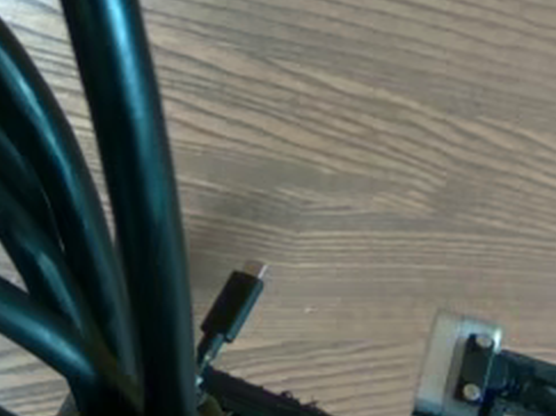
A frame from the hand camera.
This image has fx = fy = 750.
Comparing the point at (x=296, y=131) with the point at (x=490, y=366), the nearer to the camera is the point at (x=490, y=366).
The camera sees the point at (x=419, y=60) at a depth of 457 mm.
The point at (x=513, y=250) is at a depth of 588 mm.
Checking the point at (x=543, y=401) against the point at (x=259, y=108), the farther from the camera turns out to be the point at (x=259, y=108).
